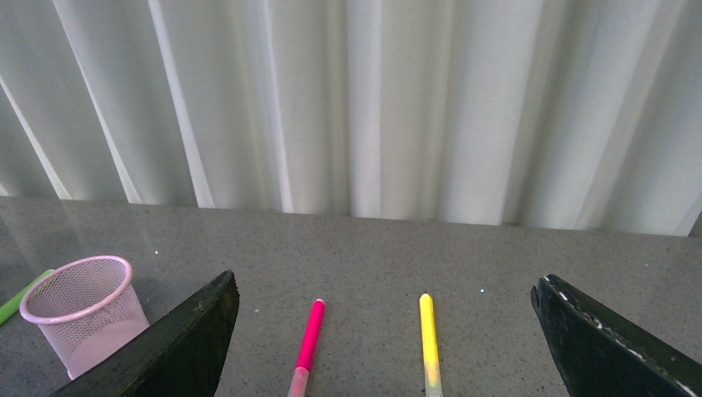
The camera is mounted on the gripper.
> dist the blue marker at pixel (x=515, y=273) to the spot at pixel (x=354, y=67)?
There isn't a blue marker in this view.
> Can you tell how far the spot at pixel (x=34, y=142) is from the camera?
Somewhere near 0.695 metres.
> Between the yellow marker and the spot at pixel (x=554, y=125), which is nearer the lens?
It's the yellow marker.
